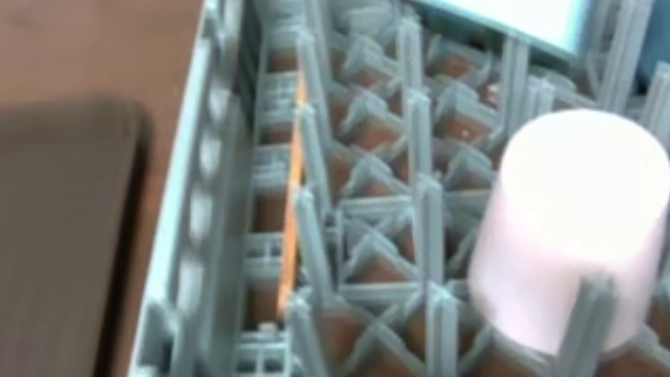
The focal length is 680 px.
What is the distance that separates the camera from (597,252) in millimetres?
256

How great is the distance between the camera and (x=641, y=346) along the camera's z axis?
0.310 m

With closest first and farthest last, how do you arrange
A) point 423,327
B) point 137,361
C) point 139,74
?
point 137,361 < point 423,327 < point 139,74

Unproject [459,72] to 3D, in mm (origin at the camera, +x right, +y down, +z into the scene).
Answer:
(78, -75, 457)

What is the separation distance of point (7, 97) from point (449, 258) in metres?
0.374

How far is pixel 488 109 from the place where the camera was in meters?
0.418

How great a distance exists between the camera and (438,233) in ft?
1.036

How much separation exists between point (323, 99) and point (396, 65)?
7.5 centimetres

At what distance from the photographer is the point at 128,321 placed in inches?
14.40

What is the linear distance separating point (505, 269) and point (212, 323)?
127mm

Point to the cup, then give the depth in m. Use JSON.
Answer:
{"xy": [572, 220], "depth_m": 0.250}

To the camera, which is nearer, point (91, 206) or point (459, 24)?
point (91, 206)

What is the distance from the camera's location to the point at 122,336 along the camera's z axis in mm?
360

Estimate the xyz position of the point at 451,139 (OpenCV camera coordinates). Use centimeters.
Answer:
(6.4, -2.7, 39.7)

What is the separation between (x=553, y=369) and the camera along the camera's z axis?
30.6 cm

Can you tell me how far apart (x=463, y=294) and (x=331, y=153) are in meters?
0.123

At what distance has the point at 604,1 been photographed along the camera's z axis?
40.4 centimetres
